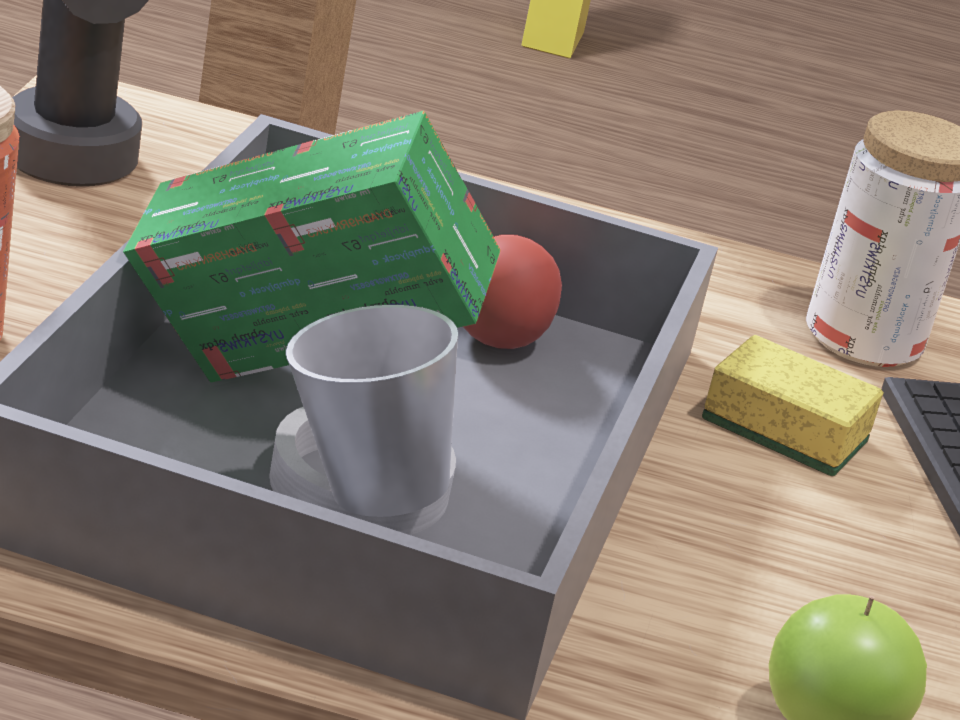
Question: The box located at (312,242) and the cup located at (380,418): distance? No need to be exact. Say it as you would aloud.
Answer: thirteen centimetres

Question: The sponge located at (792,404) and the jar located at (890,241): distance? No need to be exact. Say it as you would aloud.
Answer: fifteen centimetres

Question: The spot at (127,316) and the spot at (281,433): distance? No need to be exact. Say it as you would aloud.
Answer: thirteen centimetres

